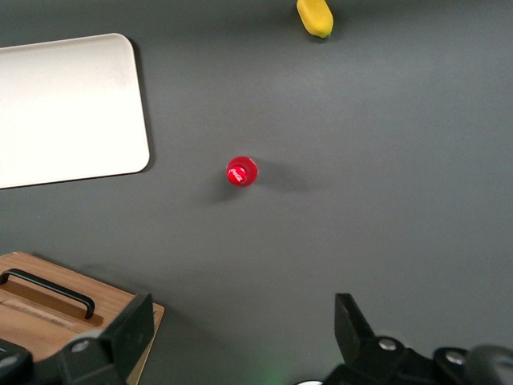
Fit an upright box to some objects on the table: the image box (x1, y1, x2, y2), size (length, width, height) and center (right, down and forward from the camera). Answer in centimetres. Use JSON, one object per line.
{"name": "red bottle", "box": [226, 156, 258, 187], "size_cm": [4.7, 4.5, 15.8], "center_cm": [-2.1, -4.0, 55.0]}

